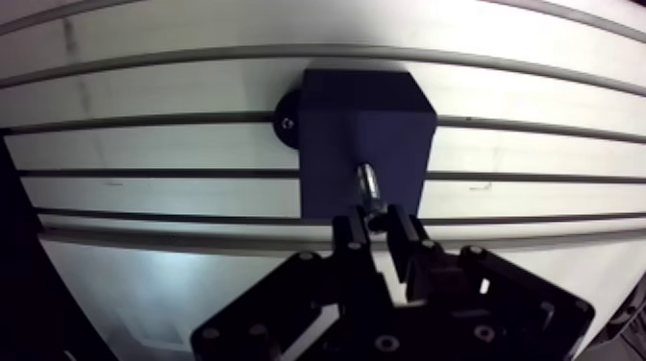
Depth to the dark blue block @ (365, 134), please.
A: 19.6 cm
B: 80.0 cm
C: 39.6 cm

A

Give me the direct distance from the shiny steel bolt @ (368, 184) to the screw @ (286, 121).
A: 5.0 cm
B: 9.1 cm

B

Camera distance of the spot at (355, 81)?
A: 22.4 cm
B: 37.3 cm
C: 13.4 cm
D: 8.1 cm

A

